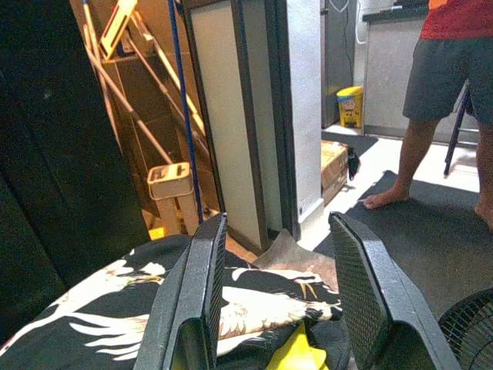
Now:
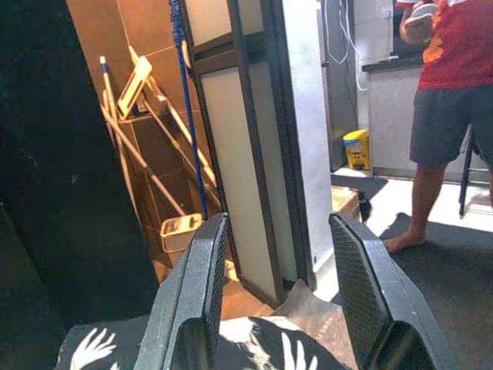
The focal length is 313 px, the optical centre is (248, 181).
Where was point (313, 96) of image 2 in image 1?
[309, 41]
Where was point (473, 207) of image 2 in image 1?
[458, 168]
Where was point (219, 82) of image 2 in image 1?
[210, 19]
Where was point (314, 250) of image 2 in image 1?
[300, 203]
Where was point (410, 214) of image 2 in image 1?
[396, 172]
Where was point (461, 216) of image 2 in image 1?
[446, 176]
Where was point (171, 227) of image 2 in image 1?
[158, 175]
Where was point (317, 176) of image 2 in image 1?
[308, 127]
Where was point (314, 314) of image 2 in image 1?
[297, 261]
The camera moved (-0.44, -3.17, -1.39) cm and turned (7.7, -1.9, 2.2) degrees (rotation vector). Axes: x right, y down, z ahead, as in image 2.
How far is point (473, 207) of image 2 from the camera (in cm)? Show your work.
Match in image 1: (458, 168)
Lens distortion: small
With the camera's turn undone = (458, 168) rotated by (-7.7, 1.9, -2.2) degrees = (474, 202)
Parallax in y = 202 - 207 = -5 px, too small to triangulate
Depth ~ 154.0 cm
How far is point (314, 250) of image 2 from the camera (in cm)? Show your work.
Match in image 1: (300, 203)
Lens distortion: small
With the camera's turn undone = (300, 203) rotated by (-7.7, 1.9, -2.2) degrees = (313, 244)
Parallax in y = 244 - 250 = -6 px, too small to triangulate
Depth ~ 117.6 cm
